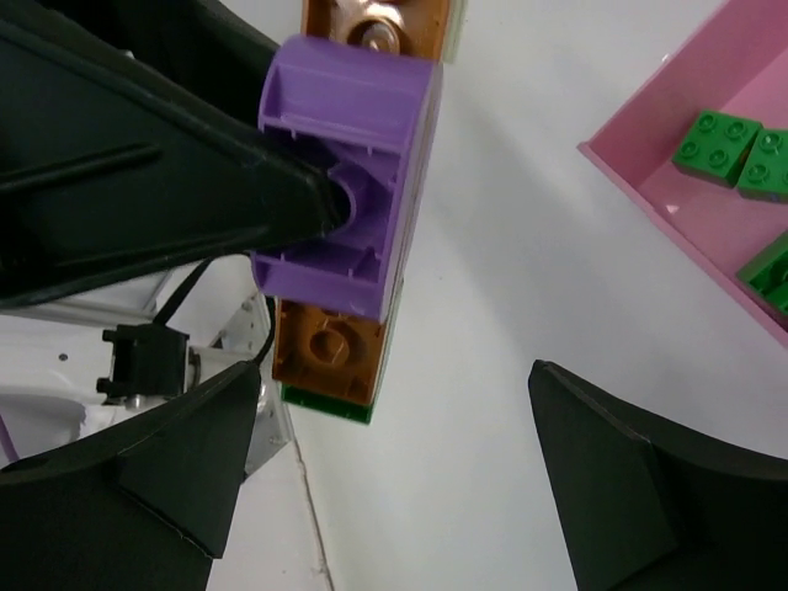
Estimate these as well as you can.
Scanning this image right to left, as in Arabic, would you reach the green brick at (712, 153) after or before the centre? before
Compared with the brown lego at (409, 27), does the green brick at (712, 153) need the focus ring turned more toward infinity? yes
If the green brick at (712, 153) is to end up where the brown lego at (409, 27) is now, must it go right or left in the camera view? left
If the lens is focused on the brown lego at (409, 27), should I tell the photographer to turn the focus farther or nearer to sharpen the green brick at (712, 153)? farther
